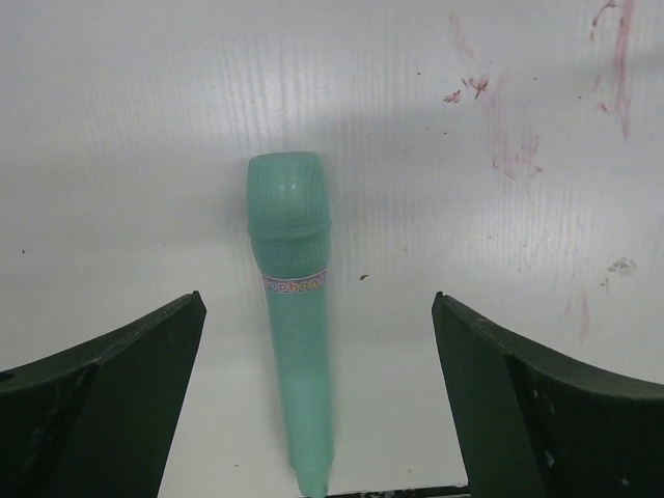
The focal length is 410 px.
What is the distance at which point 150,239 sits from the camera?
245 mm

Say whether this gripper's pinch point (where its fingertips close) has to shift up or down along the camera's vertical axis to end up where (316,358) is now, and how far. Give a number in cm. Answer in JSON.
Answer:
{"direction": "down", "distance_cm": 4.2}

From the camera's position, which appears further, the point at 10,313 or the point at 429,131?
the point at 10,313

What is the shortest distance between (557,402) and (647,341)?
0.275 m

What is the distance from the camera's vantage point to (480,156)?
0.773ft

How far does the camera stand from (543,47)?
219 mm

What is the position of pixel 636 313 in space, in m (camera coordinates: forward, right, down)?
(0.269, 0.202, 0.040)

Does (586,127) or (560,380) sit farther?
(586,127)

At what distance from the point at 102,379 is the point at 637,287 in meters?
0.305

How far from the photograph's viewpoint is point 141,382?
3.99 inches

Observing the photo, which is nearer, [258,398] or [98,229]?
[98,229]

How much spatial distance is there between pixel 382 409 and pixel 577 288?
0.153m

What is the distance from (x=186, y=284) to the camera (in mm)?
254

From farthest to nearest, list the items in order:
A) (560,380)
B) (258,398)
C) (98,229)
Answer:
1. (258,398)
2. (98,229)
3. (560,380)

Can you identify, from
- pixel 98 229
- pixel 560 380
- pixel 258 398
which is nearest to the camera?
pixel 560 380

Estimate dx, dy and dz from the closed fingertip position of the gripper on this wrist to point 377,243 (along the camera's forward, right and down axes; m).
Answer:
(0.100, 0.032, -0.025)

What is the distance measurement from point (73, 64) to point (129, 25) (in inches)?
1.48

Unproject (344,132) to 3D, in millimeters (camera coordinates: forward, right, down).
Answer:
(230, 6, -69)

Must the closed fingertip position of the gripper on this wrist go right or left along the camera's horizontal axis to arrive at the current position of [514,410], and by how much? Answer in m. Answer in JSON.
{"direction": "right", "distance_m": 0.044}

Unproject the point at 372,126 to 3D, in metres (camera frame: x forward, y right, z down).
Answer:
(0.229, 0.022, -0.072)

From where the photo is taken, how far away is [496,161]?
0.777ft

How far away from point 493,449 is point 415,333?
174 millimetres

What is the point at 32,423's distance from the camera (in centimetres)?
6.5

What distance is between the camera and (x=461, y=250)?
0.252 metres

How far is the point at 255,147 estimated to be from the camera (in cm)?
23.1

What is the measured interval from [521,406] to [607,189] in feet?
0.716

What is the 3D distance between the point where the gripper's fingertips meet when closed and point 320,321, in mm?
84
